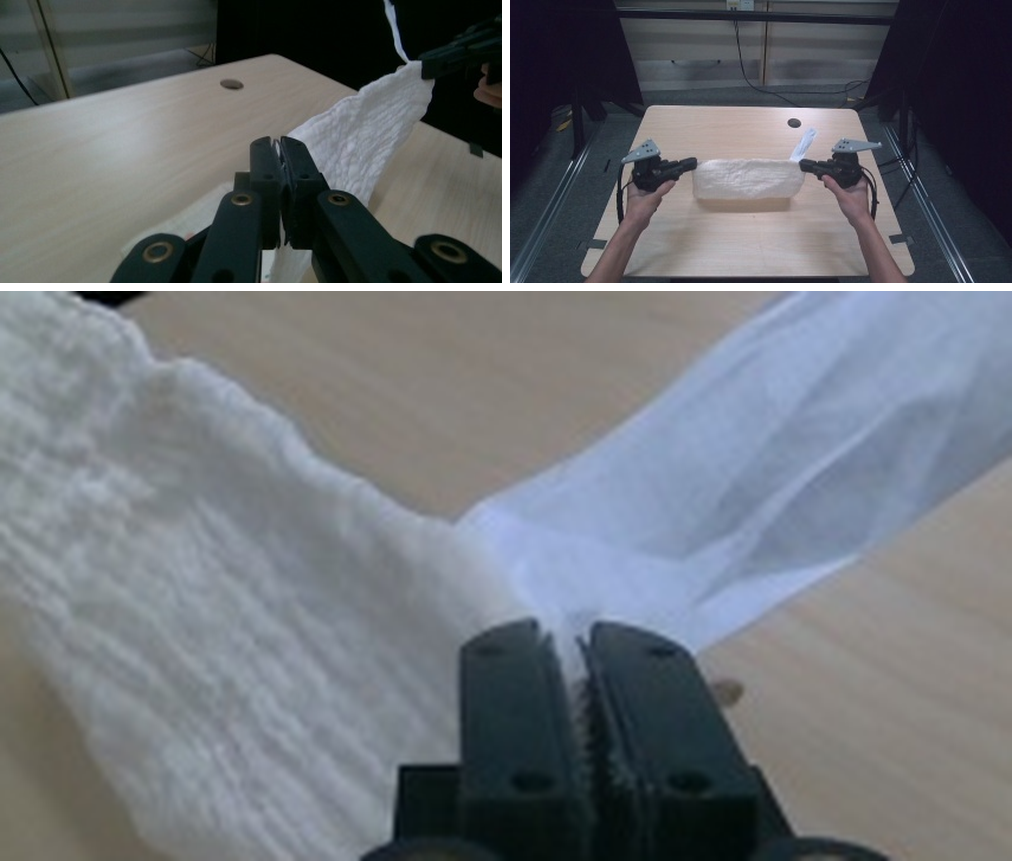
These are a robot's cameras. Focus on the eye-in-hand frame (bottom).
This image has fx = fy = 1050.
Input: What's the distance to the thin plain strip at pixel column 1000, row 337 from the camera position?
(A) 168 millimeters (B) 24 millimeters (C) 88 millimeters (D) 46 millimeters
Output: (A) 168 millimeters
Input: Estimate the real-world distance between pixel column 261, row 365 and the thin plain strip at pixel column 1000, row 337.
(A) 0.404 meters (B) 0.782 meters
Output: (A) 0.404 meters
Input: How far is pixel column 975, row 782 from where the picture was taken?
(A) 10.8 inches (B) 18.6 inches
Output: (A) 10.8 inches
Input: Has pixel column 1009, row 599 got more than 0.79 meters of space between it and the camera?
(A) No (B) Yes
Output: (A) No
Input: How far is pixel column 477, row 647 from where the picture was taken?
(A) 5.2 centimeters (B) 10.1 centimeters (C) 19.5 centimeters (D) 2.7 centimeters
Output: (B) 10.1 centimeters
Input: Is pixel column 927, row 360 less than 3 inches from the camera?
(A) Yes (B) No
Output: (B) No
